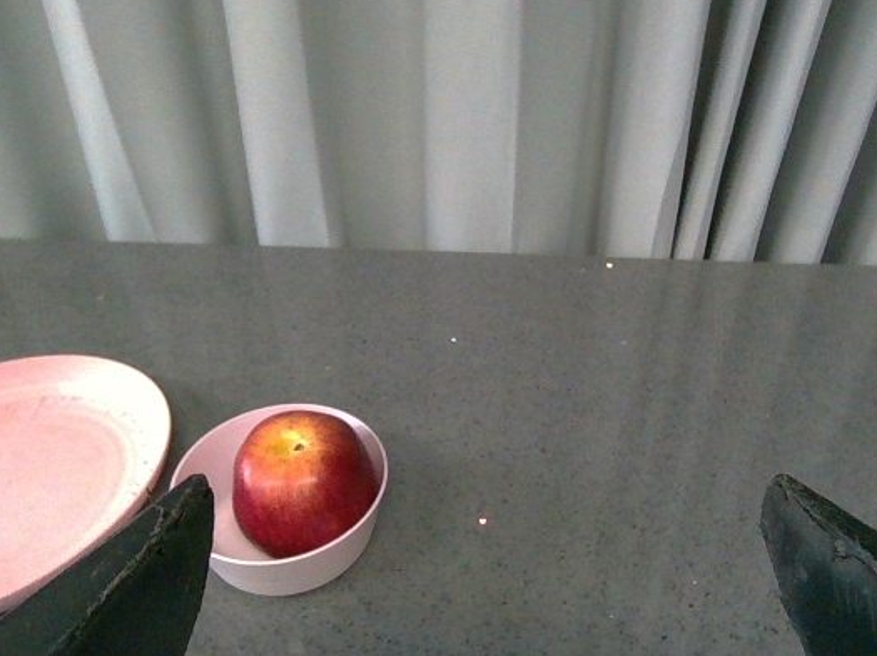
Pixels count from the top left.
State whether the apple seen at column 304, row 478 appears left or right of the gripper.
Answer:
Left
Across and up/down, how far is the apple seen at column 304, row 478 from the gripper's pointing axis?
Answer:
Left: 74 mm; down: 160 mm
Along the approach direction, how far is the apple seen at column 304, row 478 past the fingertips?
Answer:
~185 mm
